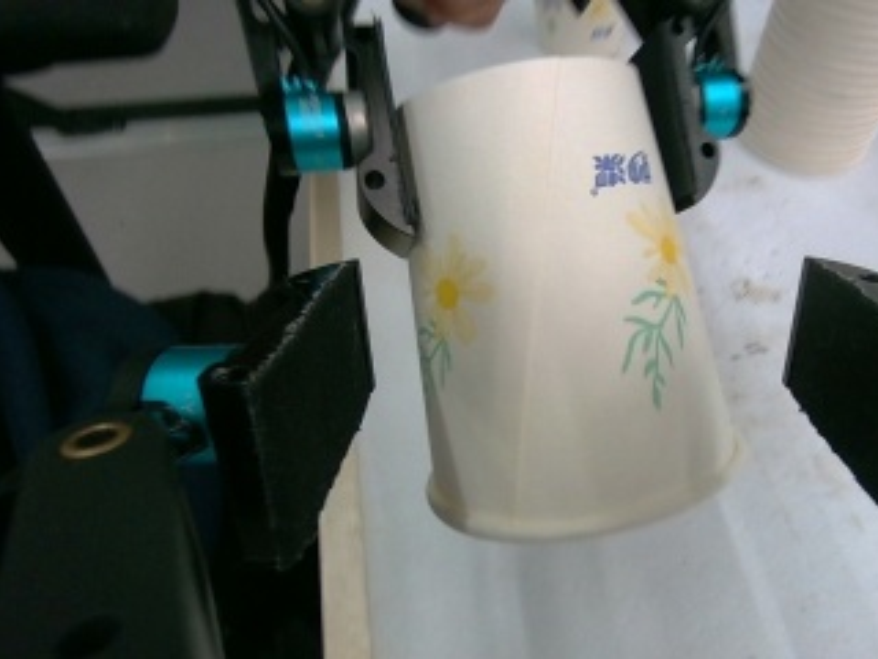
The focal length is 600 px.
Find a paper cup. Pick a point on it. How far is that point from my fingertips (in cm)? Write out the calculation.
Where the fingertips would meet: at (578, 374), depth ~ 11.2 cm
Paper cup: at (583, 435), depth ~ 10.6 cm
Forward = object depth - fingertip depth = 10.6 - 11.2 = -0.6 cm
Right of the fingertips ~ 0.0 cm
Down from the fingertips ~ 1.0 cm
Straight-line distance = sqrt(forward**2 + right**2 + down**2) = sqrt((-0.6)**2 + 0.0**2 + 1.0**2) = 1.2 cm
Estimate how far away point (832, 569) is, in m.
0.193
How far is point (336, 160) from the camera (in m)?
0.112
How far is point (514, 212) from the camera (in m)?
0.100
